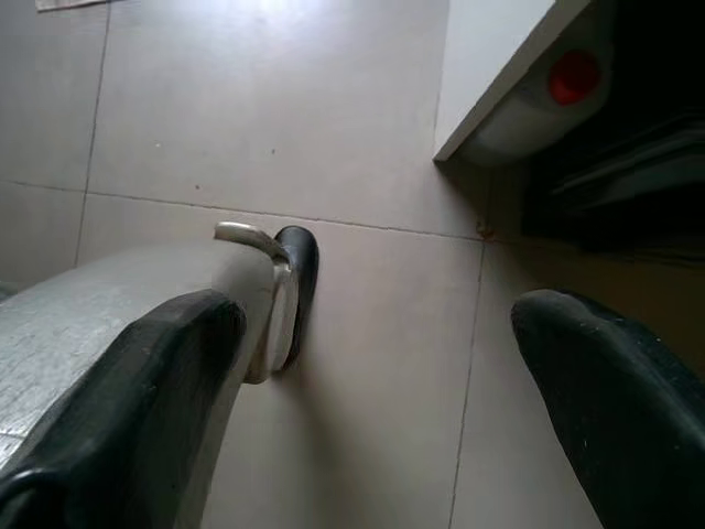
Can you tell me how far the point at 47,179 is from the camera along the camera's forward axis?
68.2 cm

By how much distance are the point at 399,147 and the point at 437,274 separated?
0.196m

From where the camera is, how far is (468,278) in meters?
0.652

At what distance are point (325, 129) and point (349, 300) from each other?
25.5cm

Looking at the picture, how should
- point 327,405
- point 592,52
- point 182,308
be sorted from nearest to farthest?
point 182,308 < point 592,52 < point 327,405

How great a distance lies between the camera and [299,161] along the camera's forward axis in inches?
26.12

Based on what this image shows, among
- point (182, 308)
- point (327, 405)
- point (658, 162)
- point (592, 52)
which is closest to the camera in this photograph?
point (182, 308)

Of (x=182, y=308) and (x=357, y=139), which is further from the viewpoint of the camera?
(x=357, y=139)

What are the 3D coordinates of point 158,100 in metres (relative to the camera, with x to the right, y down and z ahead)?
(-0.294, -0.242, 0.674)

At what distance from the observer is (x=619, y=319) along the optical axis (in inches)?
3.04

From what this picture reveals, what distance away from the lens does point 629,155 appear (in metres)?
0.411

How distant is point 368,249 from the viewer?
655mm

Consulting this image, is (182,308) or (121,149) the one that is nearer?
(182,308)

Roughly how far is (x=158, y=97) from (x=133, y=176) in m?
0.126

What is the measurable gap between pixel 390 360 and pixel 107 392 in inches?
23.92

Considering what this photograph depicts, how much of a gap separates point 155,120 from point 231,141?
12.2cm

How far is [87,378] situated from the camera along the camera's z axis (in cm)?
6.5

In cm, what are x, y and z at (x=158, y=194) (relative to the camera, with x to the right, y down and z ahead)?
(-29.3, -10.0, 67.3)

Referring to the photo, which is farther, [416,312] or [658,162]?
[416,312]

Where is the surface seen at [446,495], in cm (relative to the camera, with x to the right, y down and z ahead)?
(13.7, 34.1, 64.8)

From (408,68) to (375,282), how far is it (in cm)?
31.9

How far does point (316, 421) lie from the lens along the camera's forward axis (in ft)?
2.106

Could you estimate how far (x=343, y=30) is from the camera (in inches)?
26.06
